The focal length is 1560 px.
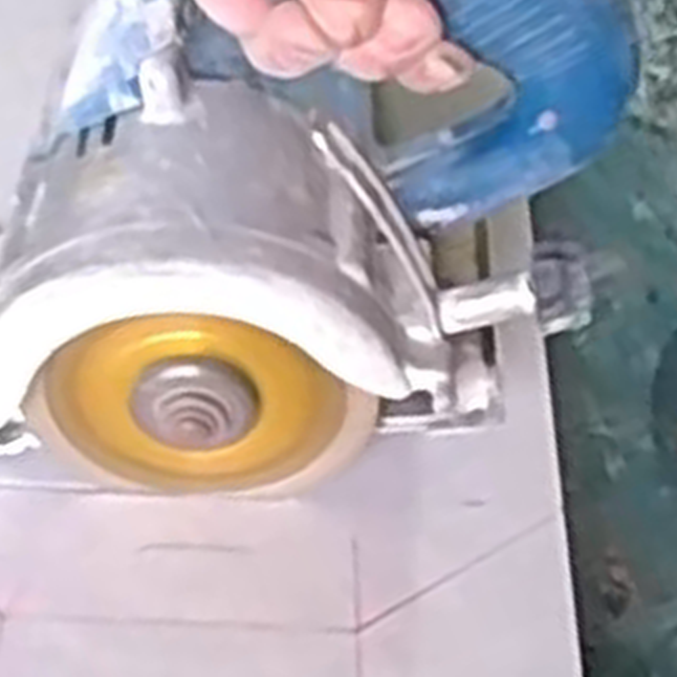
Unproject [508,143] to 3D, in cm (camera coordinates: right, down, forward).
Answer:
(4.6, -5.3, 43.8)

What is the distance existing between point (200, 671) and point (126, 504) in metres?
0.062

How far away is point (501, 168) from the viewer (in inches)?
17.31

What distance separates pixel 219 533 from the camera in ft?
1.502

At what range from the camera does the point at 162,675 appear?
16.68 inches

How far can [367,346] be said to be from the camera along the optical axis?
1.330 ft

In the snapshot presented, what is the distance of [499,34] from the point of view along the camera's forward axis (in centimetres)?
41.0

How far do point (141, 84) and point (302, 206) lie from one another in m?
0.055

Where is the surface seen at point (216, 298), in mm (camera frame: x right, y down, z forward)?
(-30, -10, 391)

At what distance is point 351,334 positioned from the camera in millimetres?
403

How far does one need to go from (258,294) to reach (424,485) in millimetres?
107

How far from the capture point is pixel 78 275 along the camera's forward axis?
1.279 ft

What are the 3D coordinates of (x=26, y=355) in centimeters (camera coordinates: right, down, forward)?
(-8.2, 0.4, 40.3)

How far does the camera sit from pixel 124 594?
442 mm

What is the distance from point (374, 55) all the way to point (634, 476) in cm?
20.9

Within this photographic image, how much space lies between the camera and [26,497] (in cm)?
46.2
